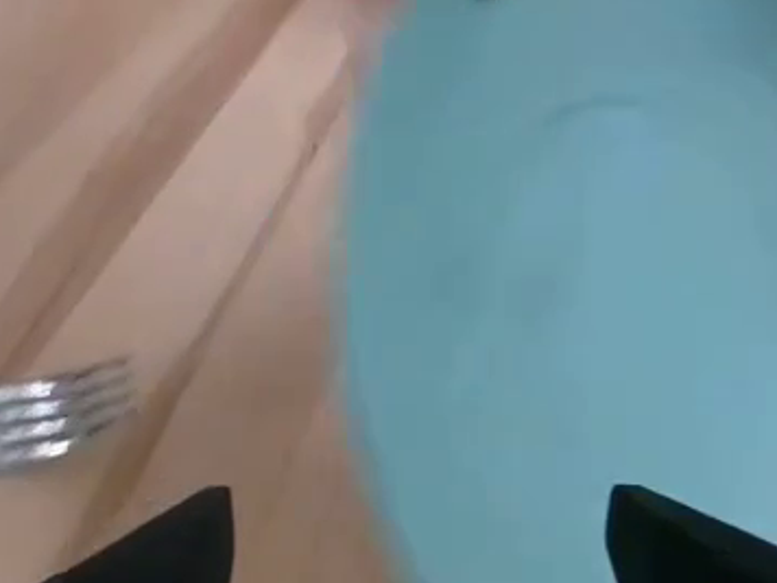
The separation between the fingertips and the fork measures 164 millimetres.
